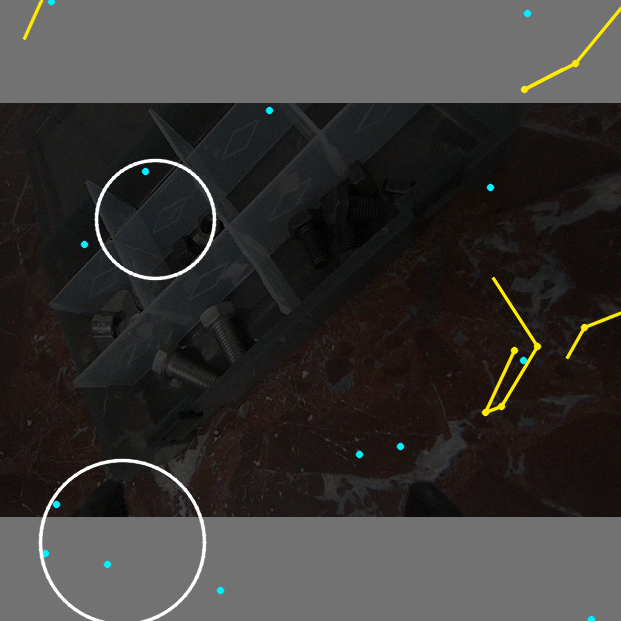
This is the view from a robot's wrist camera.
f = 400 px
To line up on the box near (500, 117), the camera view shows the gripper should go up.
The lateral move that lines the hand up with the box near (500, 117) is 12.8 cm right.
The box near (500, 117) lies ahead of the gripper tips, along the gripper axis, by 15.7 cm.
